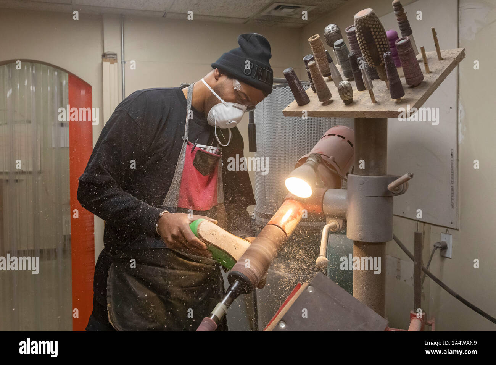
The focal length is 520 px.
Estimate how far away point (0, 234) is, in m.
1.99
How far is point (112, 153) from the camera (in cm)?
191.9
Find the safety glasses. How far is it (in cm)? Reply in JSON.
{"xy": [242, 96], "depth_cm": 205.6}
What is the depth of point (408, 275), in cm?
252.9
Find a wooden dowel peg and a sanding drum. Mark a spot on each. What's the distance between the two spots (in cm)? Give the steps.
Wooden dowel peg: pixel (436, 44), depth ≈ 160.4 cm
Sanding drum: pixel (372, 39), depth ≈ 151.7 cm
Gap across the image ≈ 21.9 cm
Depth gap = 160.4 − 151.7 = 8.7 cm
Straight-line distance = √(gap across the image² + depth gap²) = √(21.9² + 8.7²) = 23.6 cm
